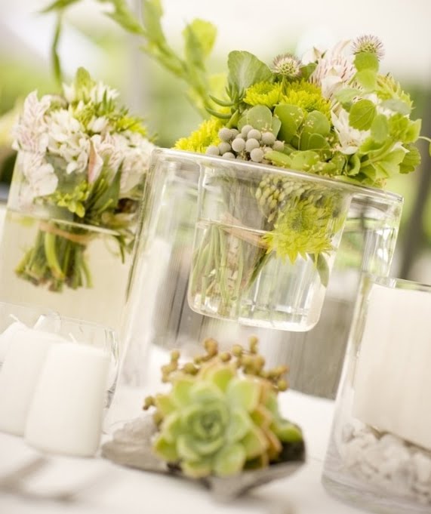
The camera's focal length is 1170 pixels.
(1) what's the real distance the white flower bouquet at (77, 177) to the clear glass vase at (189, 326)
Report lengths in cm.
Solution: 14.6
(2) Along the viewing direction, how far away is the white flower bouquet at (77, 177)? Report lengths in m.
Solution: 0.826
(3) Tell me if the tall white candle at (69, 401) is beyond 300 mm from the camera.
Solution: yep
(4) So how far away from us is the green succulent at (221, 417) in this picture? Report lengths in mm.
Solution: 595
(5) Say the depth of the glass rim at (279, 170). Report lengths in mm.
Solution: 693
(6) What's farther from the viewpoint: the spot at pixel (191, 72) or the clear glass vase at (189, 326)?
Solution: spot at pixel (191, 72)
